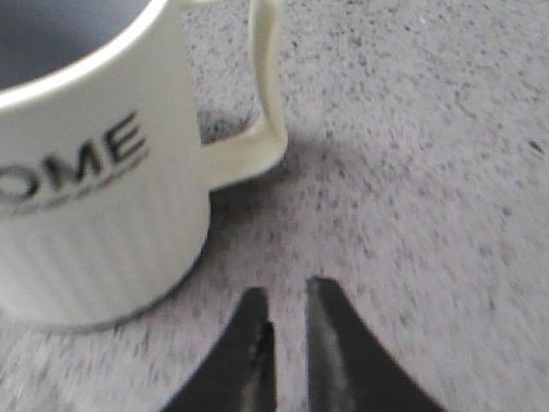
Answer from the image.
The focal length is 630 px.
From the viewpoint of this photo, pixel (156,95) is 5.3 in away.
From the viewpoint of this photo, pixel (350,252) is 8.0 in away.
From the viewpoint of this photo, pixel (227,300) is 7.6 in away.
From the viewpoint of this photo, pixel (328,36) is 10.5 in away.
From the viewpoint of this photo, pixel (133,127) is 5.2 in away.
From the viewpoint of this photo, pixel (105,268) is 6.5 in away.
